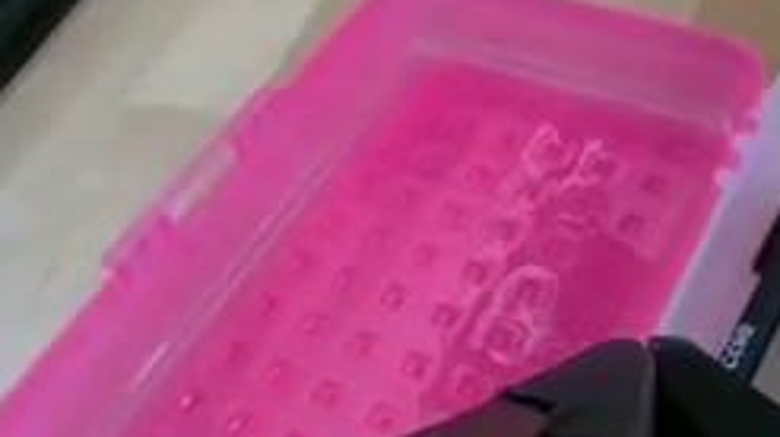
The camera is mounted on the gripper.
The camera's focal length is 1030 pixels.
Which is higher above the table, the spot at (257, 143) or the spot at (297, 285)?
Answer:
spot at (257, 143)
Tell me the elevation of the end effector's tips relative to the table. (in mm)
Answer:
142
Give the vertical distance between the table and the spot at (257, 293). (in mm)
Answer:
0
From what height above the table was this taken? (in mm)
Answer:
238
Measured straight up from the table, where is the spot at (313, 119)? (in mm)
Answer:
18
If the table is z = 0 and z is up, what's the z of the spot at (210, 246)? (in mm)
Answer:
16
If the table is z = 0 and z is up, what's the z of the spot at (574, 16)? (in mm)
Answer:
24
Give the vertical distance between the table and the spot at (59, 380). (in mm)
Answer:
24
